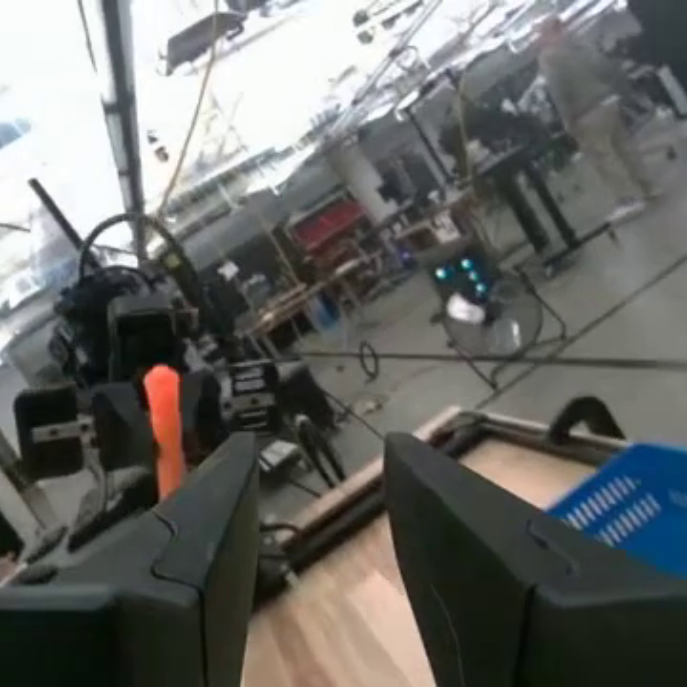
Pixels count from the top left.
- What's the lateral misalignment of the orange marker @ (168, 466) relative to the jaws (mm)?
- Approximately 66 mm to the left.
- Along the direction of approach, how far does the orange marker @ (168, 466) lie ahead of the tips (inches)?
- 8.9 in along the approach axis.
